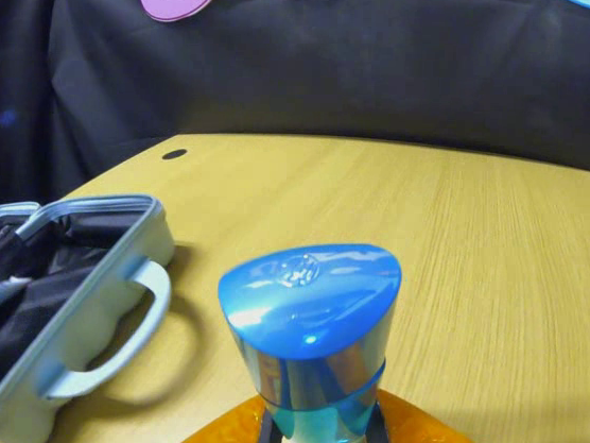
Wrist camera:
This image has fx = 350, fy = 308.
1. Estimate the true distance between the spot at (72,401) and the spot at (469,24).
Around 29.3 inches.
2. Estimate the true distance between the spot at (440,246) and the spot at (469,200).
Around 4.7 inches.
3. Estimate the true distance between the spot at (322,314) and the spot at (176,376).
Around 8.8 inches.
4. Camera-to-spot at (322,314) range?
Around 2.6 inches.
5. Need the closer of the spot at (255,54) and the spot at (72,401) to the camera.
The spot at (72,401).
